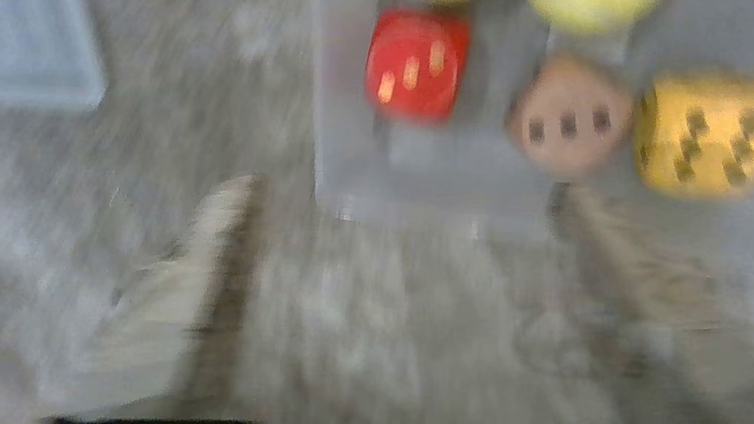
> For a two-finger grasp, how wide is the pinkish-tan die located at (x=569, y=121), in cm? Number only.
5.3
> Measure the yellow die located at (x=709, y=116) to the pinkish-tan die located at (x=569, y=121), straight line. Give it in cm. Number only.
6.2
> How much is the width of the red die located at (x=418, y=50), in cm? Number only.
5.1
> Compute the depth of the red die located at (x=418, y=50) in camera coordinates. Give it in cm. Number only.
24.5
